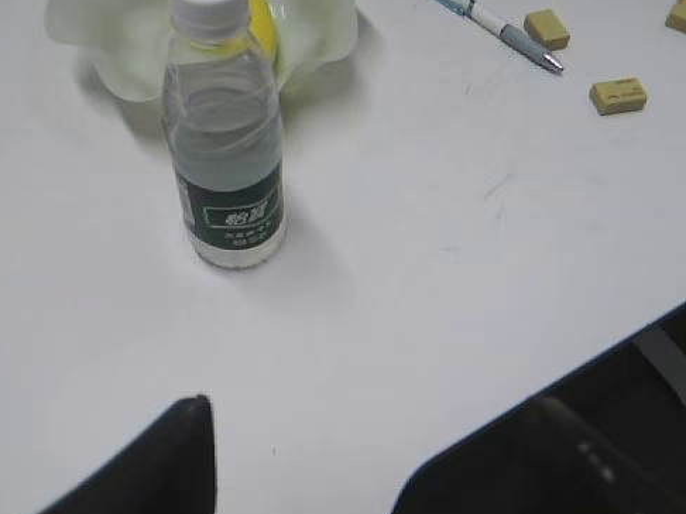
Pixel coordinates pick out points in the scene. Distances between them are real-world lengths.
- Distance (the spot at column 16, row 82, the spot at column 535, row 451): 47.3 centimetres
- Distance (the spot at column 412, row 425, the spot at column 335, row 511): 5.7 centimetres
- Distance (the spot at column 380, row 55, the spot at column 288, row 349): 24.5 centimetres
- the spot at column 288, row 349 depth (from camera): 37.1 centimetres
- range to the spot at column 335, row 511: 32.5 centimetres
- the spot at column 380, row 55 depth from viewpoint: 50.6 centimetres
